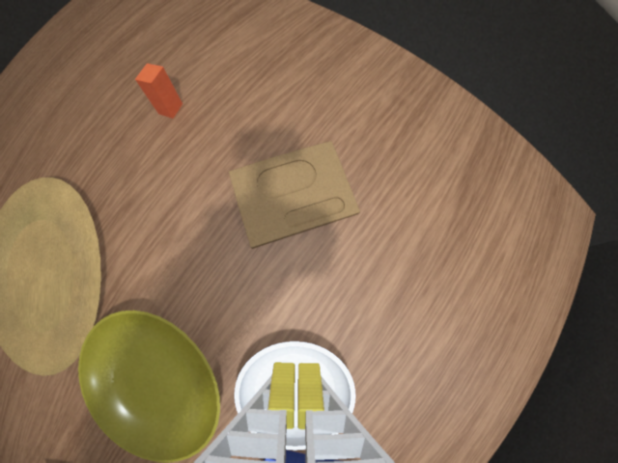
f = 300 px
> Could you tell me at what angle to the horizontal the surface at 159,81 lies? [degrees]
Around 89 degrees
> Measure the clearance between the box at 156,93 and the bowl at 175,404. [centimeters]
Around 23.4cm
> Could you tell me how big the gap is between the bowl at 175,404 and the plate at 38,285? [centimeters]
Around 1.2cm
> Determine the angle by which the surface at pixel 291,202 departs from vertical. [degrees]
Around 90 degrees
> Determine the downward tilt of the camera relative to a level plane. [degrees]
Around 78 degrees
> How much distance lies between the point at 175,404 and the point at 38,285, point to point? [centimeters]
Around 24.4cm
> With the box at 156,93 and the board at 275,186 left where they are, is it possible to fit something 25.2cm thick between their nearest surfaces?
Nope
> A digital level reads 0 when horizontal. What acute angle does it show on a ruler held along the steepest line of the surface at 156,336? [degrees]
Around 31 degrees
